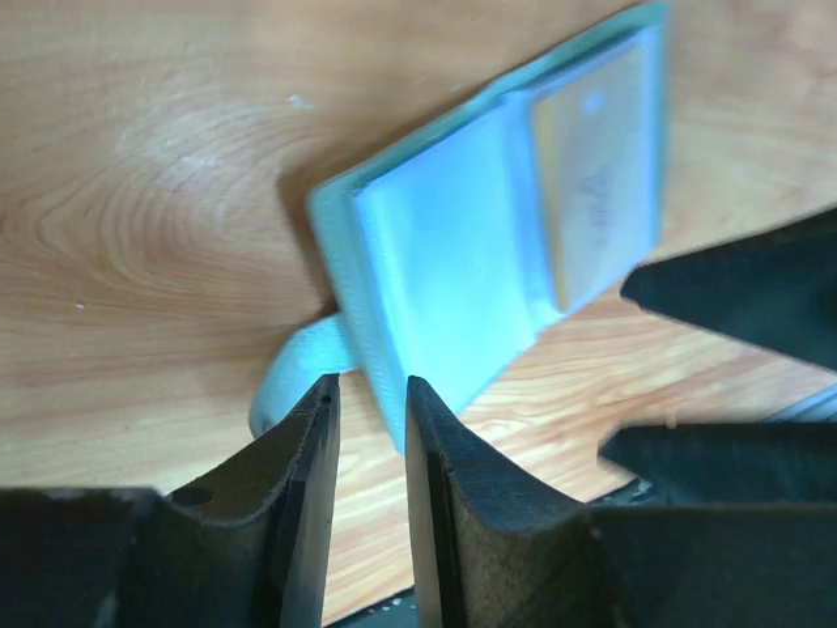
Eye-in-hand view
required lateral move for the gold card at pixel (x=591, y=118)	Right.
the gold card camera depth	19 cm.
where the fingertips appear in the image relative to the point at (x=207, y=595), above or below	Above.
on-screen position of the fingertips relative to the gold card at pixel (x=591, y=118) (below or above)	Below.
